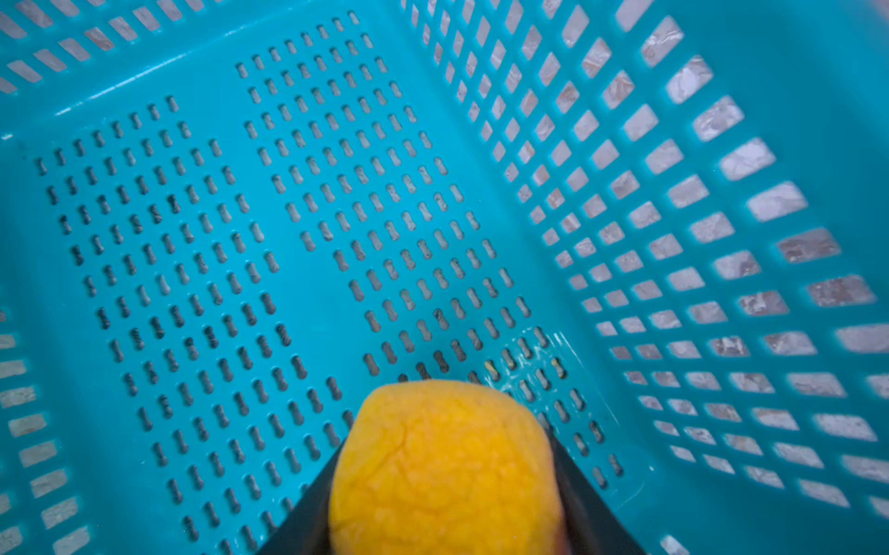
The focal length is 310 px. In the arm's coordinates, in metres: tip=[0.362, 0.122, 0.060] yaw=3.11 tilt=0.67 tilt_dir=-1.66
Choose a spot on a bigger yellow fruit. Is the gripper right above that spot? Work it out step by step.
Bigger yellow fruit: at (446, 475)
Spot straight below the gripper: (443, 448)
Gap right in the image ≈ 0.000 m
Gap up in the image ≈ 0.005 m, ignoring height (the point only appears below the landing spot because of the viewpoint)
Image right, in the arm's axes = (cos(yaw), sin(yaw)) = (cos(3.11), sin(3.11)) = (-1.000, 0.032)
Image up, in the arm's axes = (-sin(yaw), cos(yaw)) = (-0.032, -1.000)
Move = gap right × image right + gap up × image up = 0.000 × (-1.000, 0.032) + 0.005 × (-0.032, -1.000) = (0.000, -0.005) m
Goal = tip + move = (0.362, 0.122) + (0.000, -0.005) = (0.362, 0.117) m
Distance to move = √(0.000² + (-0.005)²) = 0.005 m
Lined up (within 0.02 m)? 0.005 < 0.02, so yes
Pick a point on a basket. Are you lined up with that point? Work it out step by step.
Basket: at (566, 203)
Spot straight below the gripper: (443, 448)
Gap right in the image ≈ 0.048 m
Gap up in the image ≈ 0.078 m
Image right, in the arm's axes = (cos(yaw), sin(yaw)) = (cos(3.11), sin(3.11)) = (-1.000, 0.032)
Image up, in the arm's axes = (-sin(yaw), cos(yaw)) = (-0.032, -1.000)
Move = gap right × image right + gap up × image up = 0.048 × (-1.000, 0.032) + 0.078 × (-0.032, -1.000) = (-0.050, -0.076) m
Goal = tip + move = (0.362, 0.122) + (-0.050, -0.076) = (0.312, 0.046) m
Distance to move = √((-0.050)² + (-0.076)²) = 0.091 m
Lined up (within 0.02 m)? 0.091 ≥ 0.02, so no
